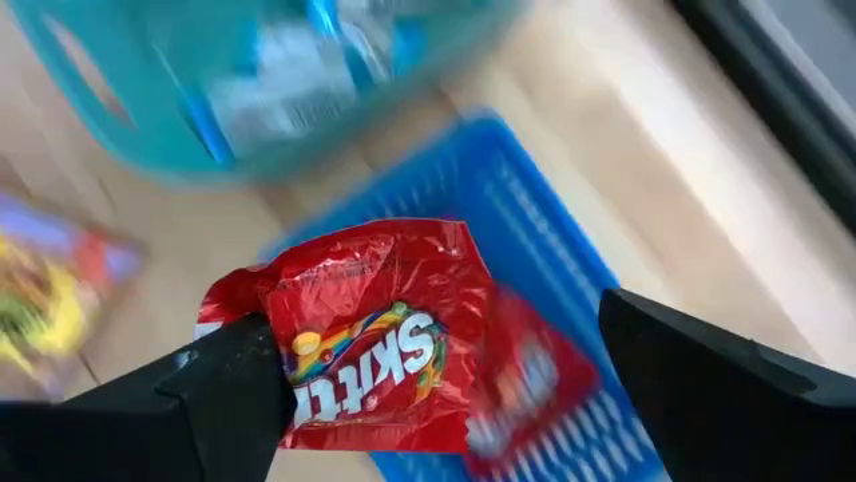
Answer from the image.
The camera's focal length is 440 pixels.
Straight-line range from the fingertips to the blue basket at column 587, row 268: 8 centimetres.
